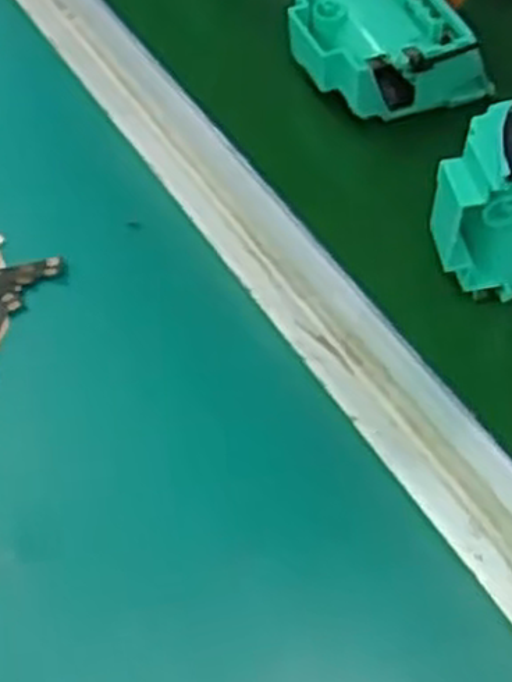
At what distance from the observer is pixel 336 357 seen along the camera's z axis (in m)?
0.392

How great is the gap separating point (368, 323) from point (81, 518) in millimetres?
132

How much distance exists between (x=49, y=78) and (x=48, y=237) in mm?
97

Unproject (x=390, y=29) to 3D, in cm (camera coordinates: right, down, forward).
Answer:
(6.1, -13.9, 46.1)

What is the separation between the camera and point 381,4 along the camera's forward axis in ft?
1.547

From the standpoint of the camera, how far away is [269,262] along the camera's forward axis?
0.420 meters

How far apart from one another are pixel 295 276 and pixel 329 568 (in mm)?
121

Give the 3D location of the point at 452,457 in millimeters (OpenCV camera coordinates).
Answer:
(67, 39, 368)

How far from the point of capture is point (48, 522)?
0.353m

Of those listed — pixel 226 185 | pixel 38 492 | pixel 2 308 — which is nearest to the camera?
pixel 38 492

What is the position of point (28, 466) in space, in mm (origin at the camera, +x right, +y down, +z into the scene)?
(-80, 44, 366)

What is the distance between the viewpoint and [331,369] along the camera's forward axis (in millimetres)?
389

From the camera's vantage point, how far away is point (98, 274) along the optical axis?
0.422 meters

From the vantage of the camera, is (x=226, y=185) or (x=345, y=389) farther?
(x=226, y=185)

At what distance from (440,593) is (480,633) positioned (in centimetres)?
1.6

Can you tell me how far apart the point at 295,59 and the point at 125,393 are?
0.613 ft

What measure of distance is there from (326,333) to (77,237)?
0.114 meters

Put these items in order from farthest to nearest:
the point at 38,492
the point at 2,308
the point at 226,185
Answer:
the point at 226,185 > the point at 2,308 > the point at 38,492

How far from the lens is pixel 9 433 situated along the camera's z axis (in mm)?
374

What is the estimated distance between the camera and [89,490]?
36.1cm

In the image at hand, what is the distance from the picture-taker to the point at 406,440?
37.2 centimetres

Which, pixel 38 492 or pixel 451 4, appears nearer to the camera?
pixel 38 492

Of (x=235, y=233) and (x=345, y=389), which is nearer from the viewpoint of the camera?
(x=345, y=389)
